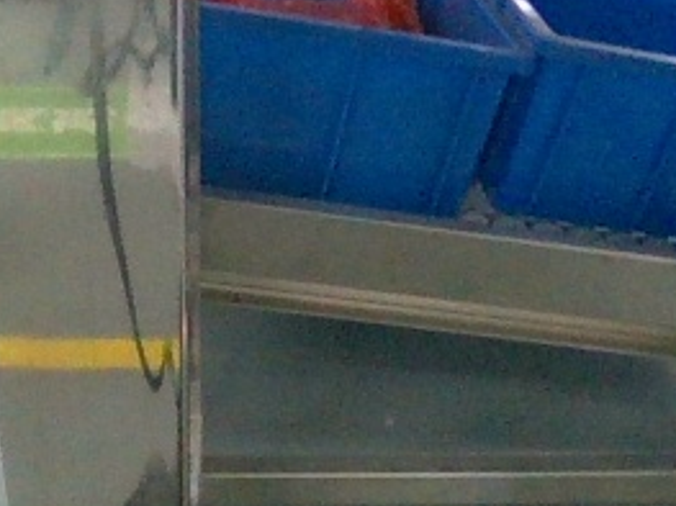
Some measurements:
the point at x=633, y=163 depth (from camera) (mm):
958
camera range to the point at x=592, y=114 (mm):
923
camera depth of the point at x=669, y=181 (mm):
975
